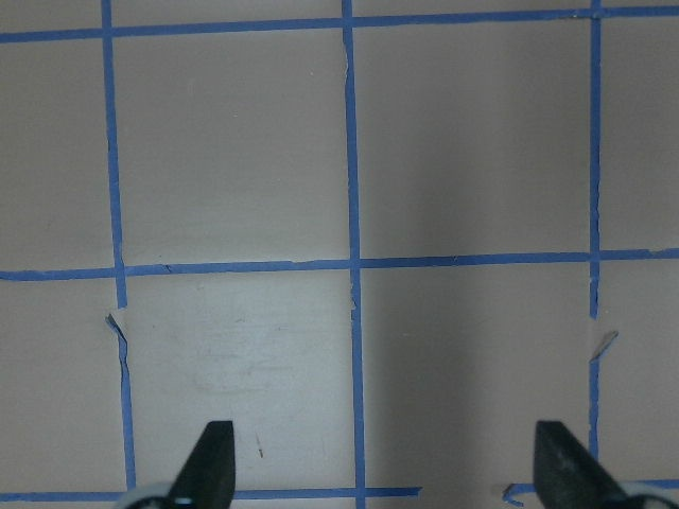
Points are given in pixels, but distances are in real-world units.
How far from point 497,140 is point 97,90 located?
1.328 feet

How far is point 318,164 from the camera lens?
49.3cm

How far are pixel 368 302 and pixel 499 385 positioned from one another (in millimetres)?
159

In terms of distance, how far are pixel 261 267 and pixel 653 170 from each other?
404 mm

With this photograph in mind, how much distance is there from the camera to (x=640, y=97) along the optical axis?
1.586ft

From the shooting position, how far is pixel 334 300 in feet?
1.647

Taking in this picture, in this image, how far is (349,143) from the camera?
19.37 inches

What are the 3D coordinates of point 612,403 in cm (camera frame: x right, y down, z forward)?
(27.6, 15.4, 50.3)

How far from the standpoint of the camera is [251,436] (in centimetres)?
51.2

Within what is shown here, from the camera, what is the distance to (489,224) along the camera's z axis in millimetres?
494

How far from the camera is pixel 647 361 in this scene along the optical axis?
1.639 feet

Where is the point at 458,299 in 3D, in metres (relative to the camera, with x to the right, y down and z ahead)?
(0.117, 0.047, 0.499)

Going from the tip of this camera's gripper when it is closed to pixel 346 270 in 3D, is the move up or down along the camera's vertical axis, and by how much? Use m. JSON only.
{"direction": "up", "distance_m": 0.041}

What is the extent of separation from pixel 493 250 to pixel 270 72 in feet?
0.941

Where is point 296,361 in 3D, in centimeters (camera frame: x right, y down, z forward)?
(-4.9, 11.1, 50.7)

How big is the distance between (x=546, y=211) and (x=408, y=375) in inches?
8.55

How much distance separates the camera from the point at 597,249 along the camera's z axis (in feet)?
1.619

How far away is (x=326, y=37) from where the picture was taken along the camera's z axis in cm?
48.6

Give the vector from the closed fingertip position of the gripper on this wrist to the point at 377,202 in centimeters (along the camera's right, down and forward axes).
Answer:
(2.1, -11.1, 33.5)

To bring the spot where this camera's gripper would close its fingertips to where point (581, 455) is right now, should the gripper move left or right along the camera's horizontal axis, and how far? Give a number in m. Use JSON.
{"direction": "right", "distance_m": 0.047}

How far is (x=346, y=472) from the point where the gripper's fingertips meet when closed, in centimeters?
39.1

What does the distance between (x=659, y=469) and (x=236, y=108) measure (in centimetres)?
57.1
